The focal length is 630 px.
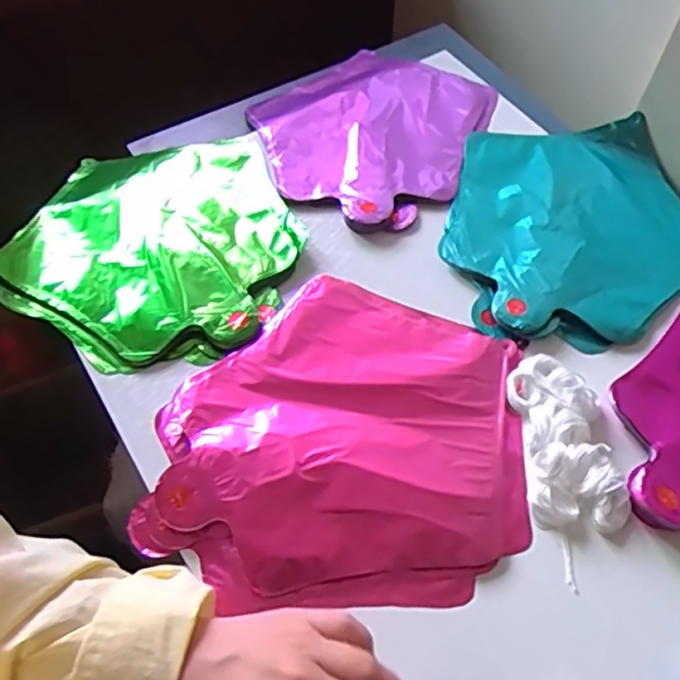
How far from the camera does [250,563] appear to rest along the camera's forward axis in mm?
400

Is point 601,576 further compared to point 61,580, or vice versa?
point 601,576

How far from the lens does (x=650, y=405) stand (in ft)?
1.50

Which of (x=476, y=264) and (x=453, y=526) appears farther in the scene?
(x=476, y=264)

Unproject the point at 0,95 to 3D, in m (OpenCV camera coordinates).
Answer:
(-0.465, -0.334, 0.858)

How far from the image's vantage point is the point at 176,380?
18.48 inches

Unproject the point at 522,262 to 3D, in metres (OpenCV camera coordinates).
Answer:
(0.154, -0.065, 0.528)

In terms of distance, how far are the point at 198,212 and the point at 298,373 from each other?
24.3 centimetres

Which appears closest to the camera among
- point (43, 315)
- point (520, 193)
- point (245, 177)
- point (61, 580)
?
point (61, 580)

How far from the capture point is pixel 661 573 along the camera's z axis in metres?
0.40

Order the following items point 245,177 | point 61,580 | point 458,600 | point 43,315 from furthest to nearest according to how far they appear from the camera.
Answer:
point 245,177 → point 43,315 → point 458,600 → point 61,580

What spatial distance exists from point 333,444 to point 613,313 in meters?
0.25

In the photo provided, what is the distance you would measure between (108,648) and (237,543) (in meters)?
0.10

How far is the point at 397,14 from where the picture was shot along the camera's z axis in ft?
3.33

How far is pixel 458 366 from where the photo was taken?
47.3 cm

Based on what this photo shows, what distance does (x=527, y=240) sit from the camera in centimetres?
54.2

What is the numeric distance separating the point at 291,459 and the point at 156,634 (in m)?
0.14

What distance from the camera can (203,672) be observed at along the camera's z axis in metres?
0.32

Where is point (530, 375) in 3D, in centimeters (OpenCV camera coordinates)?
(14.1, 2.6, 46.5)

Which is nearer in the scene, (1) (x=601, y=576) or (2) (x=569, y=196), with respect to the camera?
(1) (x=601, y=576)

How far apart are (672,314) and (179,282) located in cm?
39.8

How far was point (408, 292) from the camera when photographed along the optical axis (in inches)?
20.40

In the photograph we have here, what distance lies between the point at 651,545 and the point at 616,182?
13.47 inches
